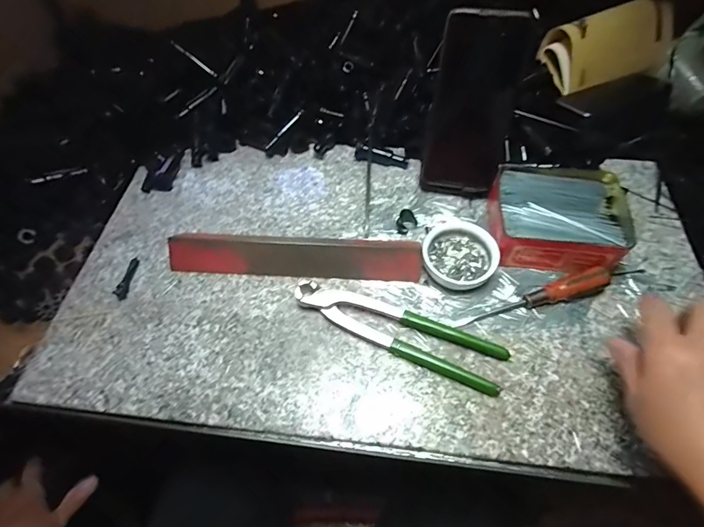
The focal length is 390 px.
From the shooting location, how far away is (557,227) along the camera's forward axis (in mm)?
392

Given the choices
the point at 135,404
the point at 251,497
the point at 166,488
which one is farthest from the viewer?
the point at 251,497

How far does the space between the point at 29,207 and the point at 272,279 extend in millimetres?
331

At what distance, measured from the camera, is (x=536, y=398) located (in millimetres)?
334

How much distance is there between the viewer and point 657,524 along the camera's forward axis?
24.91 inches

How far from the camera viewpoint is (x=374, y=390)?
13.44 inches

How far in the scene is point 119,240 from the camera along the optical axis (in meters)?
0.450

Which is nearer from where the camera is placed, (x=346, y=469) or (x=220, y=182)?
(x=220, y=182)

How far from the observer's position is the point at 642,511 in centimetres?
64.3

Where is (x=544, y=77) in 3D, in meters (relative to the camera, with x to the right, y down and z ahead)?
(0.233, -0.225, 0.470)

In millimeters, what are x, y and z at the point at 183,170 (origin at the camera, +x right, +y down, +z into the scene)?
(-221, -123, 510)

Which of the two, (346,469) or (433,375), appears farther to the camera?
(346,469)

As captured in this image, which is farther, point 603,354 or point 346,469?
point 346,469

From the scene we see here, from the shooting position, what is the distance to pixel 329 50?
53.0 cm

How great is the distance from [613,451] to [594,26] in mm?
455

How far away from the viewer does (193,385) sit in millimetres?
351

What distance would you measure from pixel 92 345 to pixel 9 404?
0.087 meters

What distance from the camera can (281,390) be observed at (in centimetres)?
34.4

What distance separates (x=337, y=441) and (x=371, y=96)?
40.5 cm

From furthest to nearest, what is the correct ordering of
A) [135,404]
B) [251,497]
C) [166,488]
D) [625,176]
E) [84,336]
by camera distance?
[251,497] → [166,488] → [625,176] → [84,336] → [135,404]

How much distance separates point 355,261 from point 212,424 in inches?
7.78

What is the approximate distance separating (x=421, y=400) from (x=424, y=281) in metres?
0.117

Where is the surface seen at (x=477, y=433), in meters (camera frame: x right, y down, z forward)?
(0.103, 0.140, 0.320)
